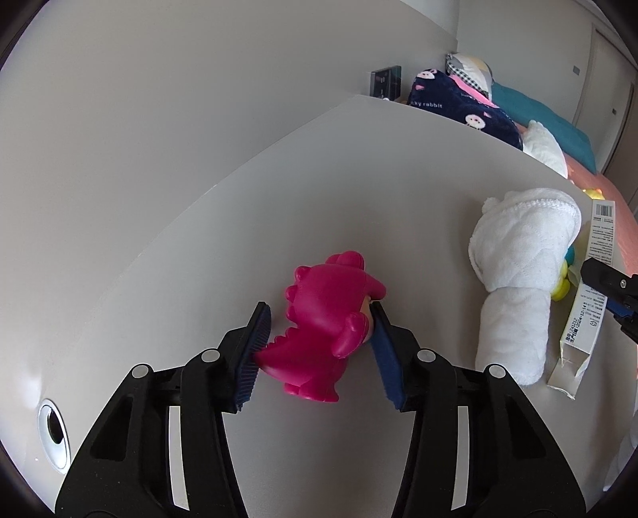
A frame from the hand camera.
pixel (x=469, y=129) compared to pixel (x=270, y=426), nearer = pixel (x=270, y=426)
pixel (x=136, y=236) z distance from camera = 15.0 cm
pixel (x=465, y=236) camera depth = 16.0 cm
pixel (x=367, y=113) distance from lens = 29.6 cm
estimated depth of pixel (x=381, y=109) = 30.8 cm
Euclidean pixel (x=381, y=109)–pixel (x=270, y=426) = 37.9 cm
